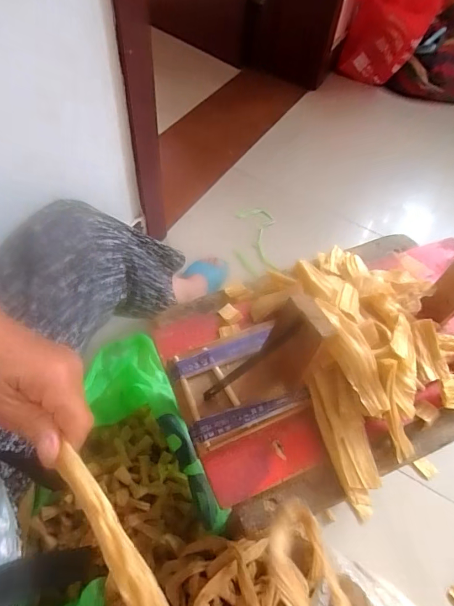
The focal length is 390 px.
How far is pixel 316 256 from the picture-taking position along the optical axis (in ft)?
1.439

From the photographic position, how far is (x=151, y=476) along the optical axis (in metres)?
0.546

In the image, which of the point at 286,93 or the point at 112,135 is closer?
the point at 112,135

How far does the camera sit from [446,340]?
14.56 inches

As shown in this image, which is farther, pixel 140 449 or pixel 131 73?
pixel 131 73

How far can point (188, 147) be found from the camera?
1.193 meters

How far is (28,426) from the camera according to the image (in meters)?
0.250

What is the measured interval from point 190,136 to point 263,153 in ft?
0.783

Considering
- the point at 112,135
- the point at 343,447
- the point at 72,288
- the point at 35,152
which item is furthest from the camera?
the point at 112,135

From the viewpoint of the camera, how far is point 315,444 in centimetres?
31.7

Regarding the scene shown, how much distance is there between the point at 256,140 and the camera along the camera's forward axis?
4.326ft

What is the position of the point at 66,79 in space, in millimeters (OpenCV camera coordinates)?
(-233, -320, 577)

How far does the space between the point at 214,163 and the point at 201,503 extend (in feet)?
3.289

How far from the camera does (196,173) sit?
3.883ft

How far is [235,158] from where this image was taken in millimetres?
1263

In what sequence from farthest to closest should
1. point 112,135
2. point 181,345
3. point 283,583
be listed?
point 112,135
point 181,345
point 283,583

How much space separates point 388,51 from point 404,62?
7.4 cm

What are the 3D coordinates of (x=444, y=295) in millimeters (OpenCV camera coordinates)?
(208, -6, 374)

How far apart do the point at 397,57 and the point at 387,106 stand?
0.537ft

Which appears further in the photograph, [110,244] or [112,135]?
[112,135]

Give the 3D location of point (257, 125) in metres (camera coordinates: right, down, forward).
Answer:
(0.099, -0.584, 1.326)

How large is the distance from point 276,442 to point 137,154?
76.6 centimetres

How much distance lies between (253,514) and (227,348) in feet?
0.443
